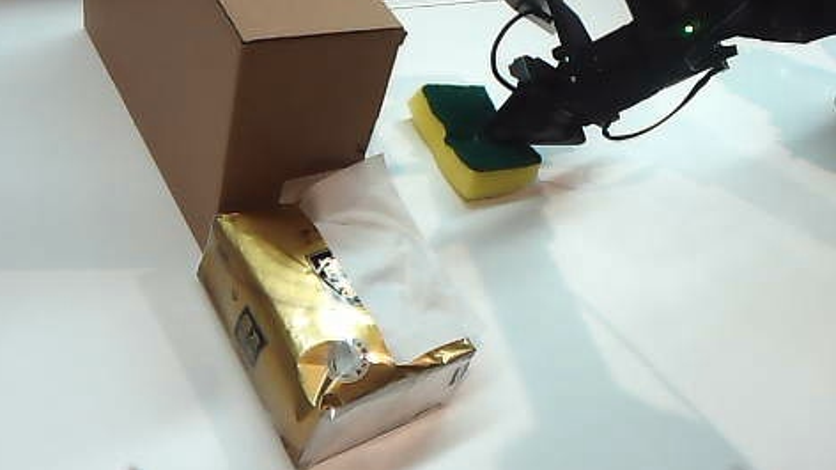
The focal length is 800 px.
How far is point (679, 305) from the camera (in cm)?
62.6
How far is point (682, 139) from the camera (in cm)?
80.4
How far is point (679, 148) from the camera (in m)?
0.787
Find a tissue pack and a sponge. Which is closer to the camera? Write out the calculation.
Tissue pack: at (330, 382), depth ≈ 40.0 cm
Sponge: at (452, 116), depth ≈ 63.6 cm
Comparison: 40.0 < 63.6
Answer: tissue pack
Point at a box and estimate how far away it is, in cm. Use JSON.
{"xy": [243, 39], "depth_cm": 37.7}
